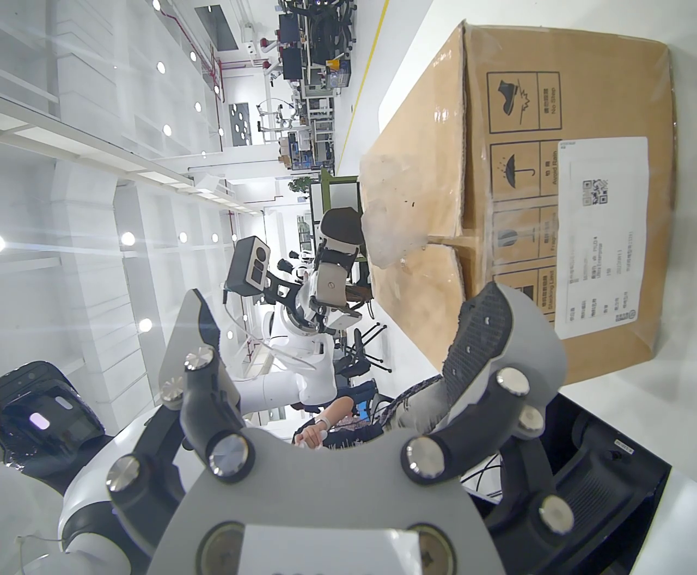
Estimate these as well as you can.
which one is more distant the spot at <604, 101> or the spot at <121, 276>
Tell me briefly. The spot at <121, 276>, I'd say.
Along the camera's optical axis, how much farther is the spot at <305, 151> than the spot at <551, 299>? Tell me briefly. By about 6175 mm.
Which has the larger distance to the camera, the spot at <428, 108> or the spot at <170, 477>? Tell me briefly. I think the spot at <428, 108>.
